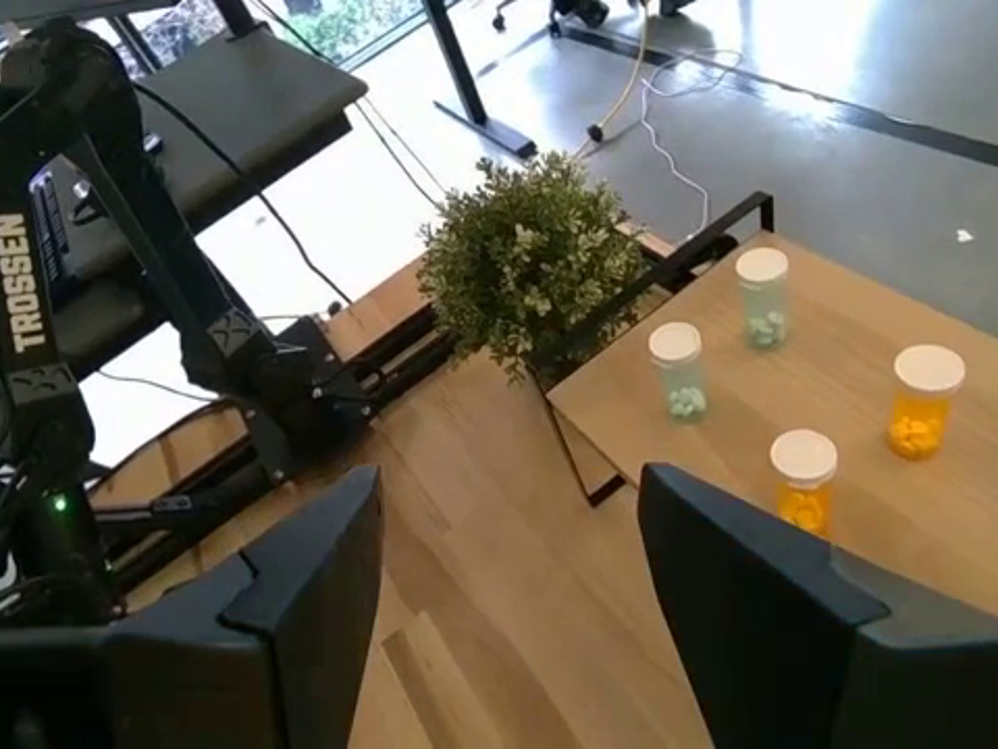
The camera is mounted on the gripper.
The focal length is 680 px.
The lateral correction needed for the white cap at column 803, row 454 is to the right.
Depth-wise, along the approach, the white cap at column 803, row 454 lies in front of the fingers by 0.168 meters.
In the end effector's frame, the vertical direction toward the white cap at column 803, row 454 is down.
